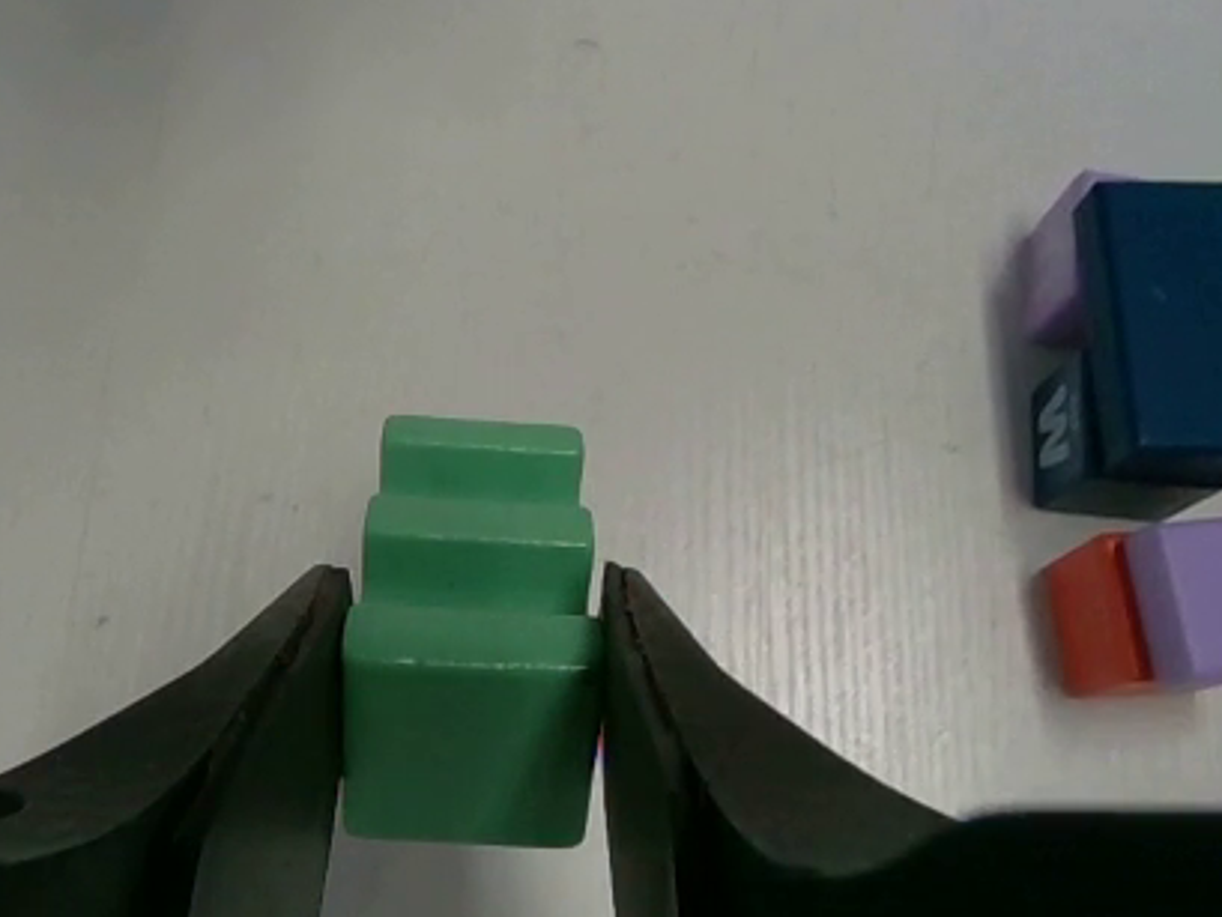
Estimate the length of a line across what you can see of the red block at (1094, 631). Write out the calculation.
Actual size ≈ 3.0 cm
Endpoints: (1078, 549), (1108, 695)
Size in the image = sqrt((1108 - 1078)^2 + (695 - 549)^2) = 149 px
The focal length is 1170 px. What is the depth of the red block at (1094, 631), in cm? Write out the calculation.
Depth = focal length * actual size / size in the image = 1170 * 3.0 / 149 = 23.6 cm
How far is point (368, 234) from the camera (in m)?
0.290
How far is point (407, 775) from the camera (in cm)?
13.6
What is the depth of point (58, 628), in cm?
26.1
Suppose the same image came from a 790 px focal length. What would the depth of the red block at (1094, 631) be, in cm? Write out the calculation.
Depth = focal length * actual size / size in the image = 790 * 3.0 / 149 = 15.9 cm
